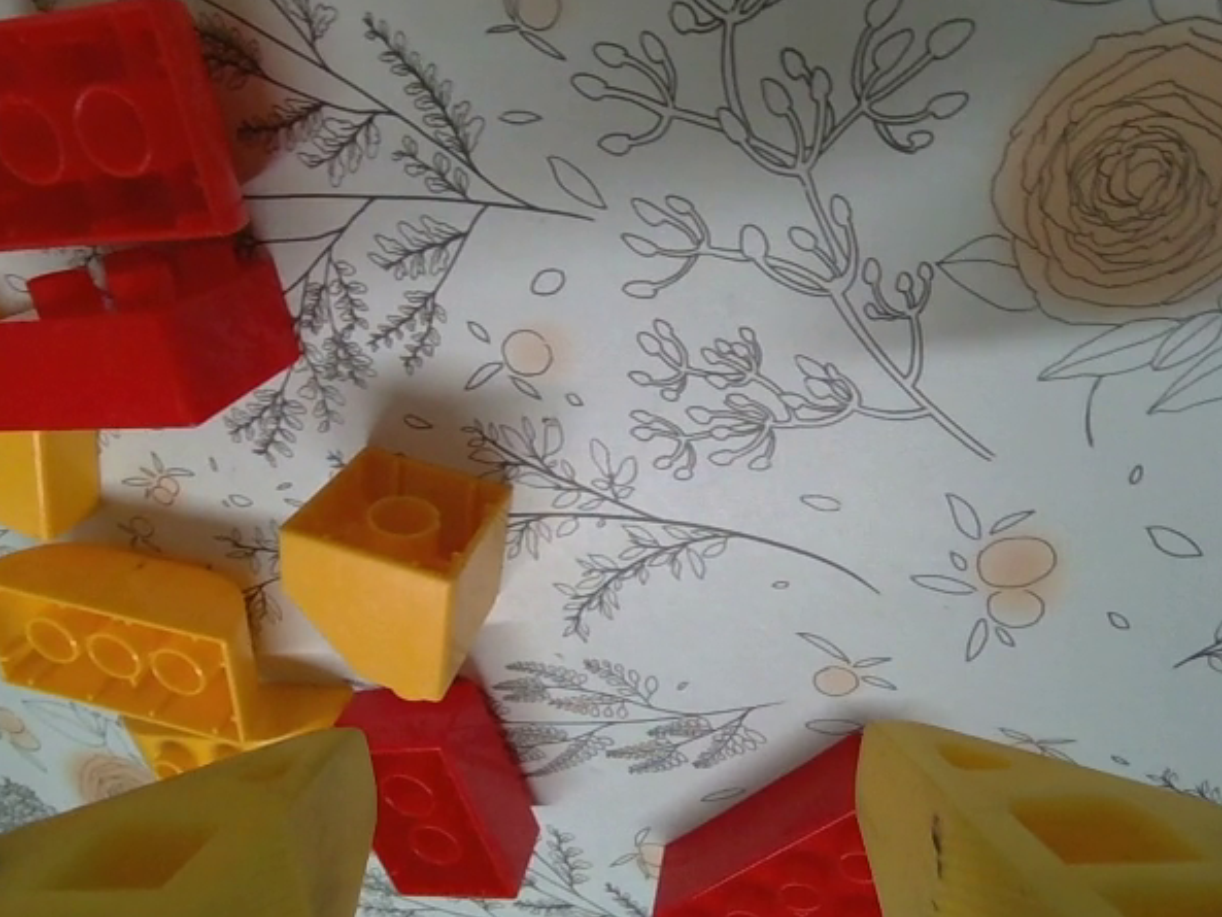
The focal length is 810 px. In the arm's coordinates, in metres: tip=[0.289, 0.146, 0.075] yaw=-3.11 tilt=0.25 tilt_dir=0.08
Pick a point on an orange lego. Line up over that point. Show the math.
Orange lego: pixel (390, 557)
Spot straight below the gripper: (694, 498)
Offset right in the image ≈ -0.046 m
Offset up in the image ≈ -0.001 m
Image right, in the arm's axes = (cos(yaw), sin(yaw)) = (cos(-3.11), sin(-3.11)) = (-1.000, -0.032)
Image up, in the arm's axes = (-sin(yaw), cos(yaw)) = (0.032, -1.000)
Move = offset right × image right + offset up × image up = -0.046 × (-1.000, -0.032) + (-0.001) × (0.032, -1.000) = (0.046, 0.002) m
New position = tip + move = (0.289, 0.146) + (0.046, 0.002) = (0.335, 0.148) m
Distance to move = √(0.046² + 0.002²) = 0.046 m
Lined up before moving (within 0.02 m)? 0.046 ≥ 0.02, so no
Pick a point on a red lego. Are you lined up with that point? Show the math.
Red lego: pixel (771, 876)
Spot straight below the gripper: (694, 498)
Offset right in the image ≈ 0.021 m
Offset up in the image ≈ -0.079 m
Image right, in the arm's axes = (cos(yaw), sin(yaw)) = (cos(-3.11), sin(-3.11)) = (-1.000, -0.032)
Image up, in the arm's axes = (-sin(yaw), cos(yaw)) = (0.032, -1.000)
Move = offset right × image right + offset up × image up = 0.021 × (-1.000, -0.032) + (-0.079) × (0.032, -1.000) = (-0.024, 0.078) m
New position = tip + move = (0.289, 0.146) + (-0.024, 0.078) = (0.265, 0.224) m
Distance to move = √((-0.024)² + 0.078²) = 0.082 m
Lined up (within 0.02 m)? 0.082 ≥ 0.02, so no
